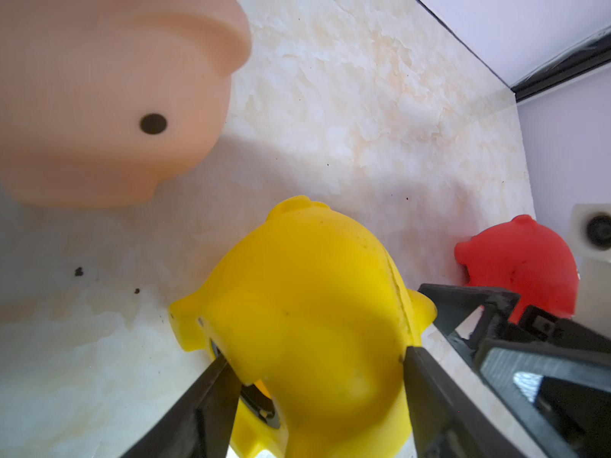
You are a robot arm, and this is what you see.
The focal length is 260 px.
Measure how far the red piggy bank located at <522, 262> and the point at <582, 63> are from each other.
56.7 cm
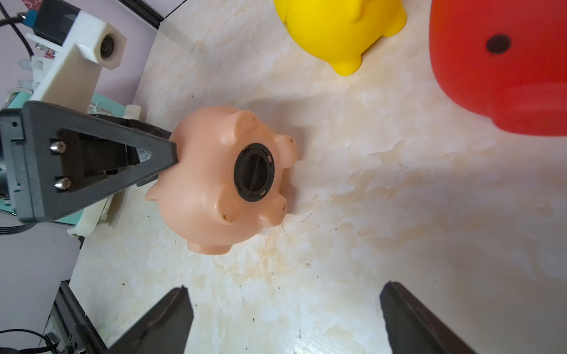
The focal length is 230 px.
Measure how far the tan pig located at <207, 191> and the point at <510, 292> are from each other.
18.7 cm
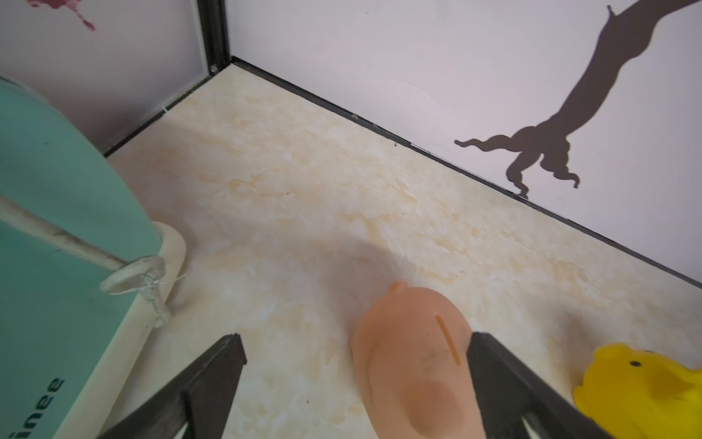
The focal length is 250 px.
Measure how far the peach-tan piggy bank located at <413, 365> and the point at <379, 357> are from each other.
2.5 cm
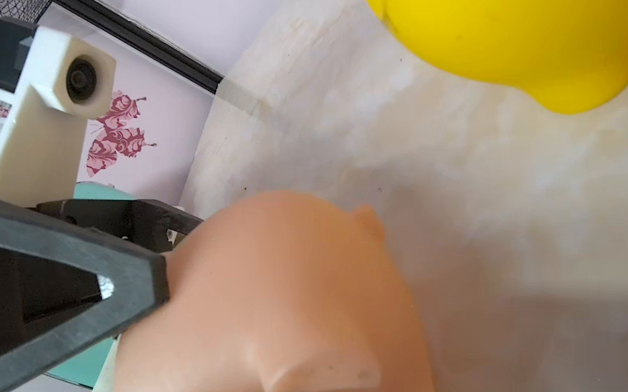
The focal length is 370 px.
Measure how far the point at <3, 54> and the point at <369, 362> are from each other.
19.4 cm
